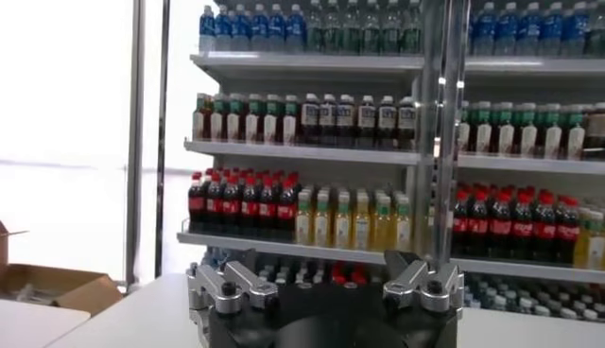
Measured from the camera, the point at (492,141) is 110.8cm away.
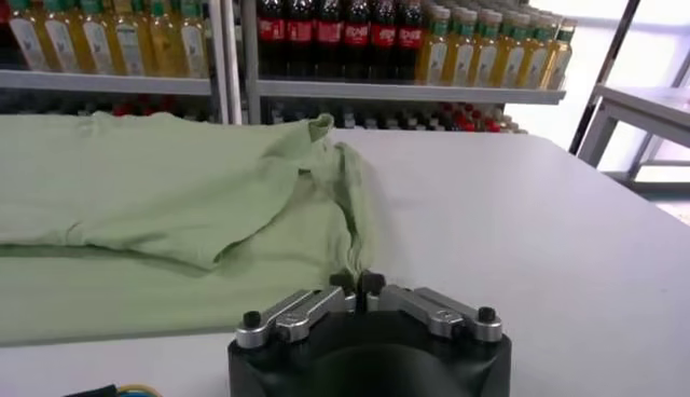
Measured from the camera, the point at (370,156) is 39.0cm away.
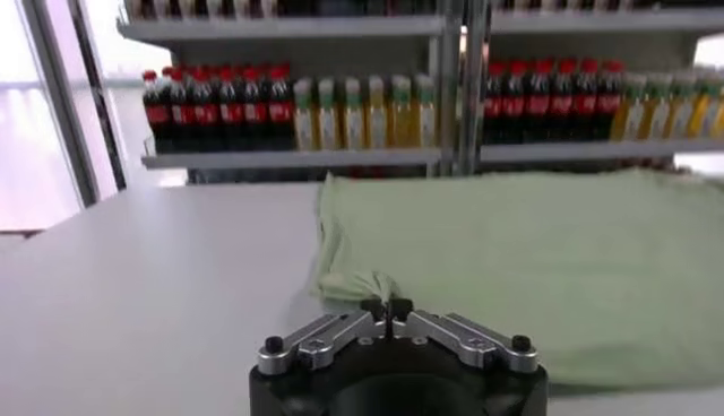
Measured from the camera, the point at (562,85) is 107.7cm away.
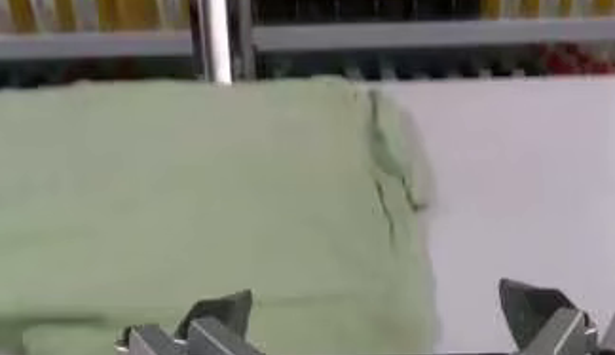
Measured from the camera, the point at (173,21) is 114.0cm away.
